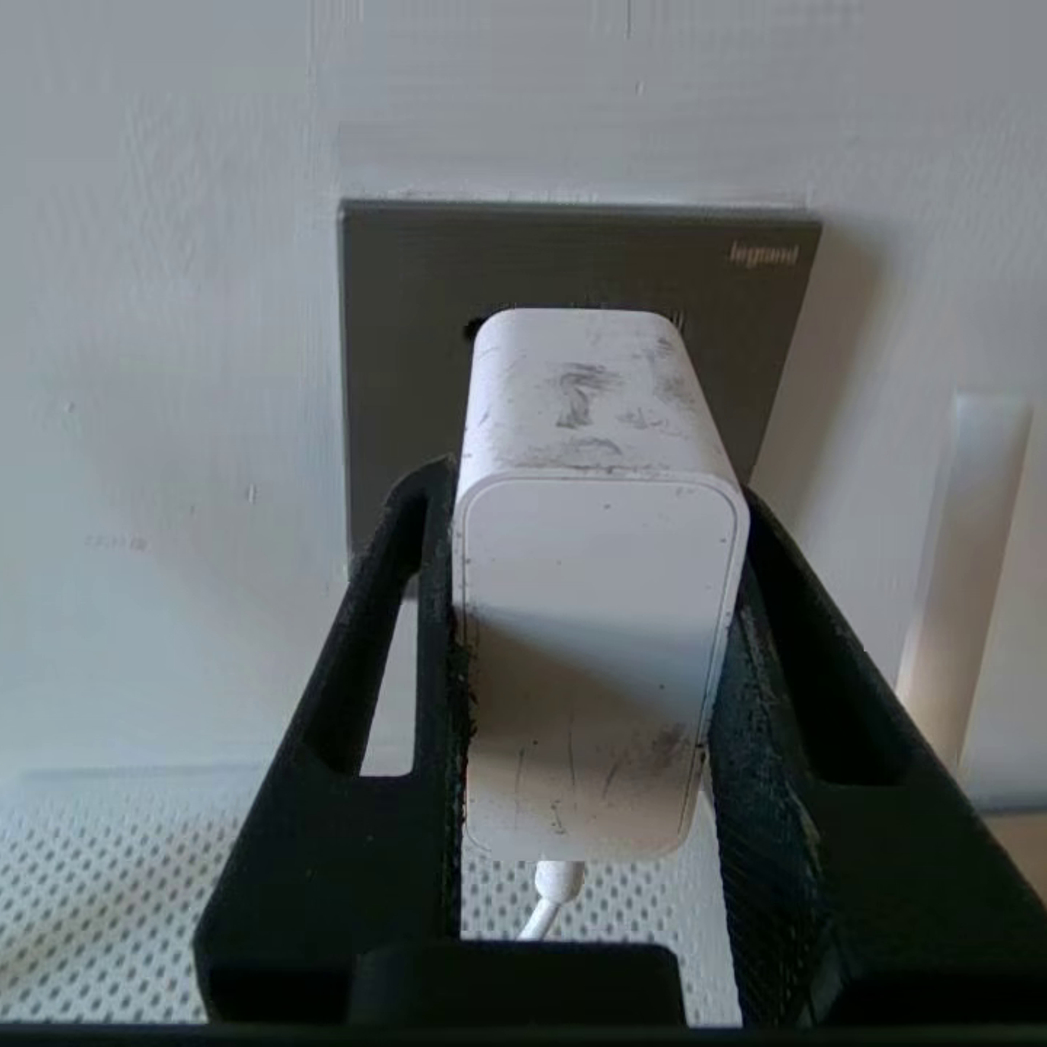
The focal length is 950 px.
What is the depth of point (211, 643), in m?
0.23
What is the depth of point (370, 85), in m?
0.16
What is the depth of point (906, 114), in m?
0.18
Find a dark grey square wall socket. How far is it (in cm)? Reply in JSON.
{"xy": [450, 263], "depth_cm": 17.3}
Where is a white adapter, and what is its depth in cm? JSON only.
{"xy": [598, 511], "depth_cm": 9.5}
